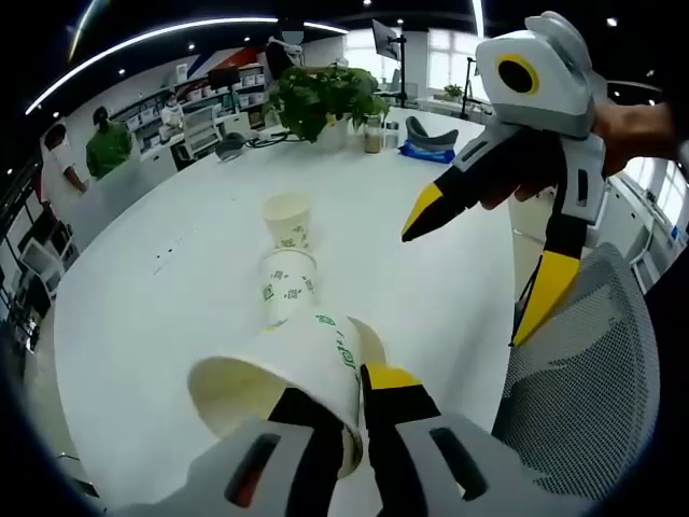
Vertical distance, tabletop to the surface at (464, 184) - 0.17 m.
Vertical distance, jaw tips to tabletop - 0.12 m.
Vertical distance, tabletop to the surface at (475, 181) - 0.18 m.
